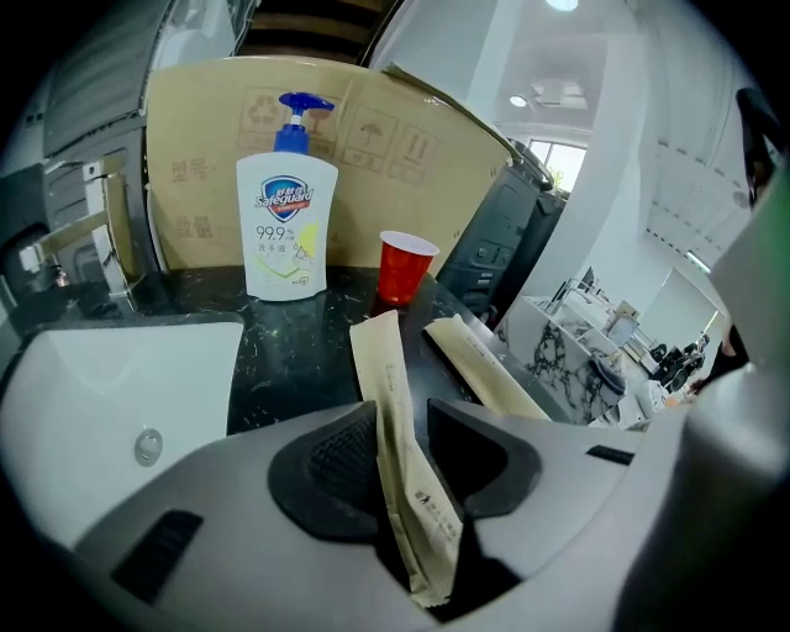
Prompt: Whats the length of the red cup near (404, 264)
Response: approximately 0.095 m

Prompt: Would a 0.1 m slot accommodate the red cup near (404, 264) widthwise?
Response: yes

